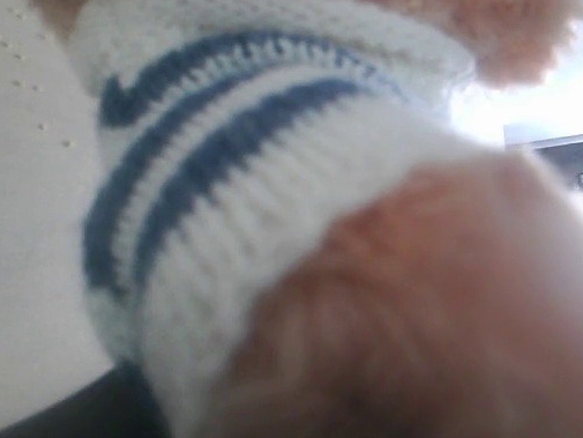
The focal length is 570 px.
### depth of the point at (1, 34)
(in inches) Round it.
~7 in

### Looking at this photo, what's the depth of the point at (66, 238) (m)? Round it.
~0.19 m

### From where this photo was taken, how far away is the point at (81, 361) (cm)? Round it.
~19 cm

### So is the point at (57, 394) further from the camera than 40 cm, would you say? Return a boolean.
false

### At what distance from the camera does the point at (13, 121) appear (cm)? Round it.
~17 cm

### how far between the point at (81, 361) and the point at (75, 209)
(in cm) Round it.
~5 cm

